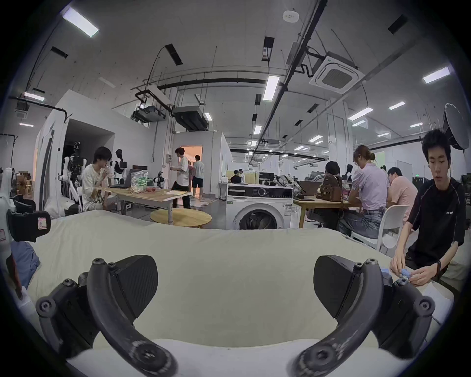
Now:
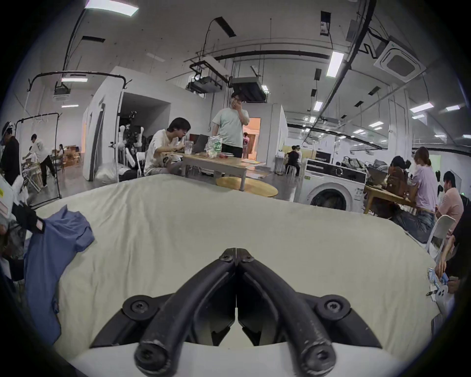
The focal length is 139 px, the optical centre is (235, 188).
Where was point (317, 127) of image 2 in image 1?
[260, 149]
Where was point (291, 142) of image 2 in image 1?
[235, 167]
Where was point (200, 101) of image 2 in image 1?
[144, 131]
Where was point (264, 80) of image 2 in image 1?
[205, 108]
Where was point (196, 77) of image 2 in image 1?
[141, 106]
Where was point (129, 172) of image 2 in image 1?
[73, 207]
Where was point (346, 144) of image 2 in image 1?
[289, 161]
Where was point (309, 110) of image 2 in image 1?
[251, 134]
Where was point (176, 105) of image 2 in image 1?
[120, 135]
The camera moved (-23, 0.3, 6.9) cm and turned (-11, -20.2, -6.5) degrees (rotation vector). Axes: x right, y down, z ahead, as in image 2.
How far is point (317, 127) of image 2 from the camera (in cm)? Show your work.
Match in image 1: (260, 149)
Lens distortion: too large to triangulate
Depth ≈ 637.5 cm
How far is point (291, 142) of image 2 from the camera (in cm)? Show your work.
Match in image 1: (235, 167)
Lens distortion: too large to triangulate
Depth ≈ 687.7 cm
